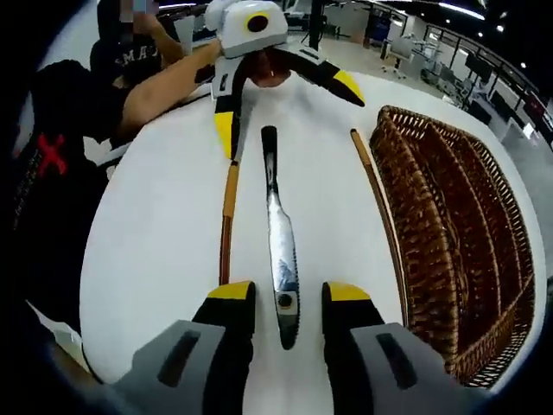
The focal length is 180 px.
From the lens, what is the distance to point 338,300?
0.085m

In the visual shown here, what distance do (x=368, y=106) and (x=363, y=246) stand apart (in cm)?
25.2

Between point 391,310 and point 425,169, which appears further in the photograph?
point 425,169

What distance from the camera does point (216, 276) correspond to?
0.126 meters

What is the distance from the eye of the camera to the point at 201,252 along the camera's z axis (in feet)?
0.442

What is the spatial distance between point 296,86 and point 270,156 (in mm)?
209

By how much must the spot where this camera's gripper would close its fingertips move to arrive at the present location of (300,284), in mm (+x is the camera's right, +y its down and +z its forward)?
(-1, 6, -3)

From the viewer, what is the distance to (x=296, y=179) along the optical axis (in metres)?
0.175

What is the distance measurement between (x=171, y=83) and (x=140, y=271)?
287 millimetres

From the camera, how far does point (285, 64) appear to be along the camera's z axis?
0.567ft

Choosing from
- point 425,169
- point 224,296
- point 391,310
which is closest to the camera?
point 224,296

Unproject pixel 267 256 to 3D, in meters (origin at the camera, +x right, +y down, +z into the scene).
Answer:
(-0.014, 0.042, 0.136)

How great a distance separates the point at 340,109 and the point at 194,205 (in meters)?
0.247

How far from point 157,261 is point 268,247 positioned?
0.340 ft

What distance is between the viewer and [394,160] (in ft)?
0.483

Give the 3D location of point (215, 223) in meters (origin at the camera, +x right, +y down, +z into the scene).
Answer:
(-0.061, 0.019, 0.149)

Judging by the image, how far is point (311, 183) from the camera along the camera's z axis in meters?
0.173

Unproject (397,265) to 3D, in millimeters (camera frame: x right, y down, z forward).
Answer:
(94, 54, 127)

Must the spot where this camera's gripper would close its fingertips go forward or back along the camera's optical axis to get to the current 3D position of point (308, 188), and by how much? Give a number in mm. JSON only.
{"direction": "forward", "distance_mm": 43}

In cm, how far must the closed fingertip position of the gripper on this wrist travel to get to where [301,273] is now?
0.2

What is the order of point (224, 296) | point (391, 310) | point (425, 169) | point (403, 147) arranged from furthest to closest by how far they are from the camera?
point (425, 169) → point (403, 147) → point (391, 310) → point (224, 296)

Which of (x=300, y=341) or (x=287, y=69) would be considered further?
(x=287, y=69)

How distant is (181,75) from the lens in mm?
209

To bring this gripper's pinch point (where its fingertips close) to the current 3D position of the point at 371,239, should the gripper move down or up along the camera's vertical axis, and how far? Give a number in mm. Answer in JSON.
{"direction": "up", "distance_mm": 22}

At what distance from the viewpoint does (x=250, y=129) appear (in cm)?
21.8

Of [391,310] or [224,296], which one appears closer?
[224,296]

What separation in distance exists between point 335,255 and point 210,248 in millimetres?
102
